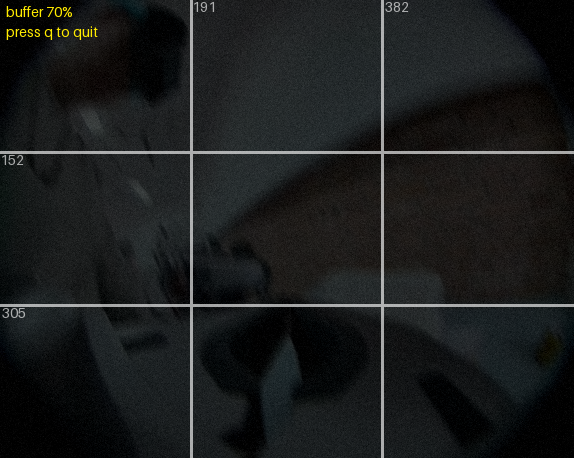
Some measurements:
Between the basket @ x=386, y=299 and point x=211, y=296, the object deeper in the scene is the basket @ x=386, y=299.
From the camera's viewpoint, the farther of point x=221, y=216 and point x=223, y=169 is point x=221, y=216.
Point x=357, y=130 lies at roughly 13 inches from the camera.
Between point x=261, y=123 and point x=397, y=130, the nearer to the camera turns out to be point x=397, y=130.
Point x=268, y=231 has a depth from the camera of 46 inches.
